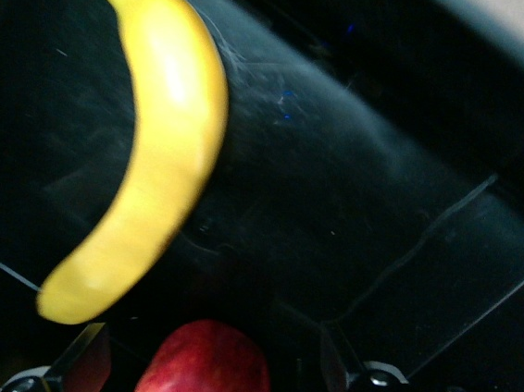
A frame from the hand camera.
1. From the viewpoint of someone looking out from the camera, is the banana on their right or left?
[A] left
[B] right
[A] left
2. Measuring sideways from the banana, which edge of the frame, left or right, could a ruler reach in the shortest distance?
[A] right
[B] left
[B] left
